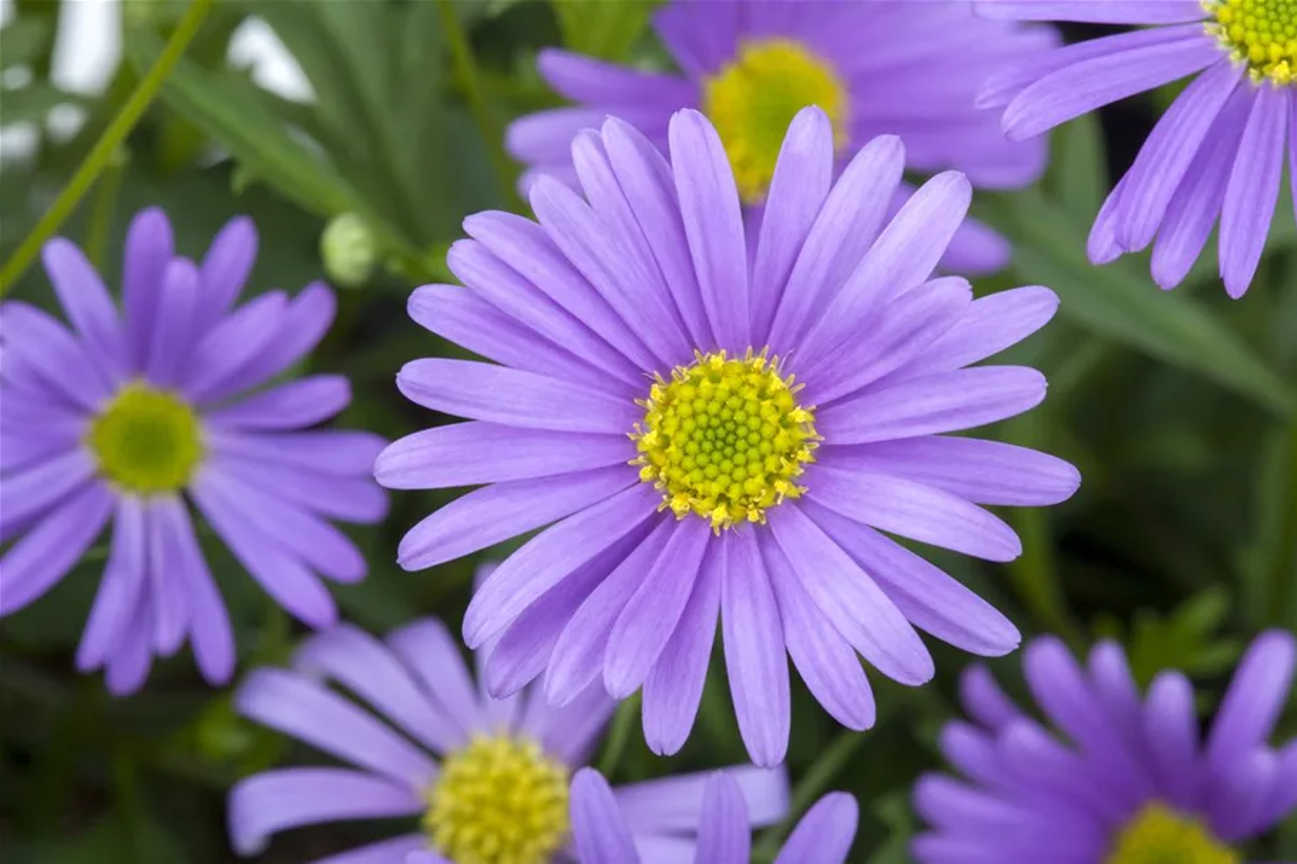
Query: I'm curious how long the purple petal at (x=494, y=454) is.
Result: 1.1 centimetres
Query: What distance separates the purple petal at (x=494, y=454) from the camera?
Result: 10.5 centimetres
